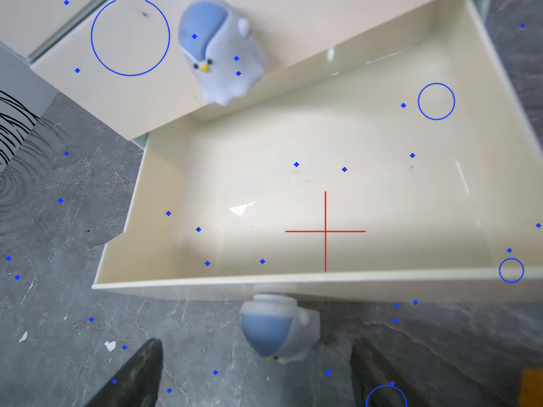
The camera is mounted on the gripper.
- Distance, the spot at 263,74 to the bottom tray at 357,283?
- 7.4cm
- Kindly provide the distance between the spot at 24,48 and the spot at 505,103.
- 17.8cm
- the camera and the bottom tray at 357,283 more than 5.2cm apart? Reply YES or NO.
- YES
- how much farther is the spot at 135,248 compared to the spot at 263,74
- 4.4cm
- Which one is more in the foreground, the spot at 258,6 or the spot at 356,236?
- The spot at 258,6
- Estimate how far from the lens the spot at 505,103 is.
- 8.4cm
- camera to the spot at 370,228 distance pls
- 12.8cm
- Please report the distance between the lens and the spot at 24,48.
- 10.1cm
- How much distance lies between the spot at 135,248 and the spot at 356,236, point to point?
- 11.5cm
